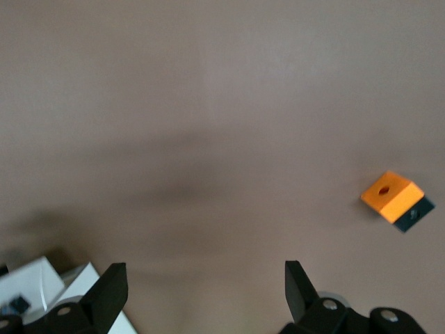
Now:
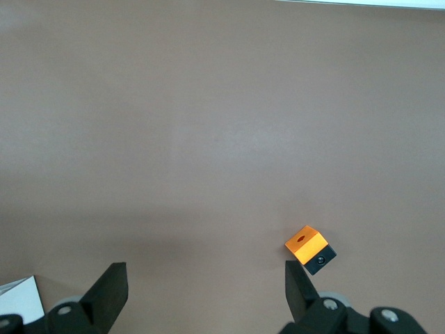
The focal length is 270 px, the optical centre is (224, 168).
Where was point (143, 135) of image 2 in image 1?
[171, 90]
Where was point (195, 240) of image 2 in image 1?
[254, 205]
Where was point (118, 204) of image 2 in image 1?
[159, 178]
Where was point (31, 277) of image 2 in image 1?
[89, 262]
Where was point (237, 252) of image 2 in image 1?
[304, 212]
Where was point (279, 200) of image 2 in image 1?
[352, 146]
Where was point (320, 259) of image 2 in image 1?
[413, 214]
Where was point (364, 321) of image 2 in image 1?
on the gripper
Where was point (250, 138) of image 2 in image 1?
[308, 70]
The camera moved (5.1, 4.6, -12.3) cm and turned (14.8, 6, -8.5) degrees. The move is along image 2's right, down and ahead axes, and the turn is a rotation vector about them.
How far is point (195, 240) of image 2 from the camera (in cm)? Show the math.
Match in image 1: (254, 205)
Lens distortion: small
Without the rotation = (254, 205) rotated by (-14.8, -6, 8.5) degrees = (215, 282)
Parallax in y = 282 - 240 = 42 px
Pixels from centre = 282 - 168 = 114 px
Depth = (focal length * move down - pixels from centre * move ahead) / parallax = (270 * 4.6 - 114 * (-12.3)) / 42 = (1242 - (-1402.2)) / 42 = 2644.2 / 42 = 63.0 cm
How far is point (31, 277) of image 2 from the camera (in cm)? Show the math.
Match in image 1: (89, 262)
Lens distortion: small
Without the rotation = (89, 262) rotated by (-14.8, -6, 8.5) degrees = (9, 331)
Parallax in y = 331 - 277 = 54 px
Pixels from centre = 331 - 168 = 163 px
Depth = (focal length * move down - pixels from centre * move ahead) / parallax = (270 * 4.6 - 163 * (-12.3)) / 54 = (1242 - (-2004.9)) / 54 = 3246.9 / 54 = 60.1 cm
